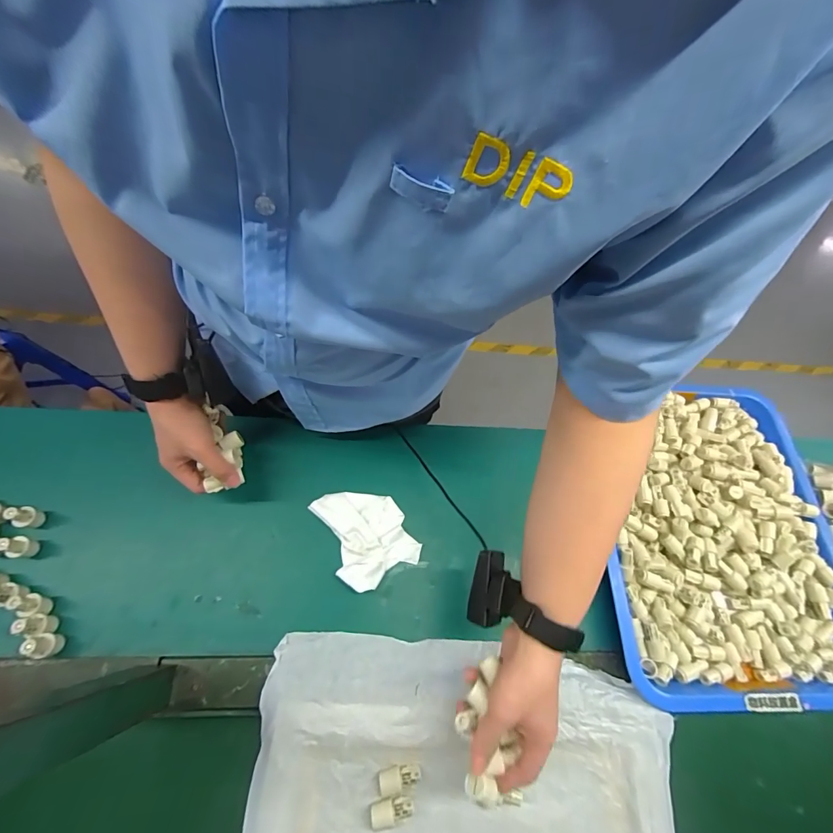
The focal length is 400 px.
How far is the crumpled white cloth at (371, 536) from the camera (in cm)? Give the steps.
Edges: (324, 495), (377, 587)
Real size ~ 13.8 cm
Size in the image = sqrt((377 - 324)**2 + (587 - 495)**2) = 106 px
Distance from the camera = focal length * real size / size in the image = 400 * 13.8 / 106 = 52.1 cm
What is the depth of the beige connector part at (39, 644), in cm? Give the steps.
Edges: (18, 649), (65, 643)
Real size ~ 5.1 cm
Size in the image = sqrt((65 - 18)**2 + (649 - 643)**2) = 47 px
Distance from the camera = focal length * real size / size in the image = 400 * 5.1 / 47 = 43.4 cm
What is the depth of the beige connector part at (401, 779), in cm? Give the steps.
Edges: (377, 778), (420, 778)
Real size ~ 4.5 cm
Size in the image = 420 - 377 = 43 px
Distance from the camera = focal length * real size / size in the image = 400 * 4.5 / 43 = 41.9 cm
